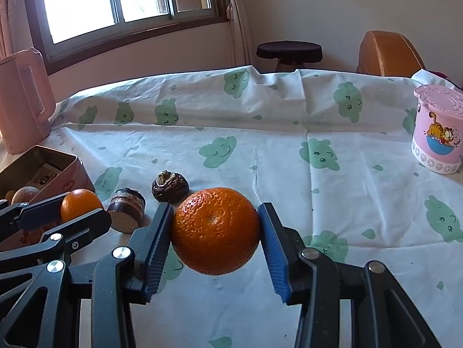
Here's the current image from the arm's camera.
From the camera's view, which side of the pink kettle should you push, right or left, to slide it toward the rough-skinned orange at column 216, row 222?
Left
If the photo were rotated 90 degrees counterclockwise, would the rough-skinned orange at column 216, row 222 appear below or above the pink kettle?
Above
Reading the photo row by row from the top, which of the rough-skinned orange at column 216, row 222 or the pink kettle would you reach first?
The pink kettle
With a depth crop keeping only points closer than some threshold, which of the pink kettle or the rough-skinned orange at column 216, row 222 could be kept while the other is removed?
The rough-skinned orange
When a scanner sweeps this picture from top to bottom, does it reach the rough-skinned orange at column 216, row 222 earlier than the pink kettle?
No
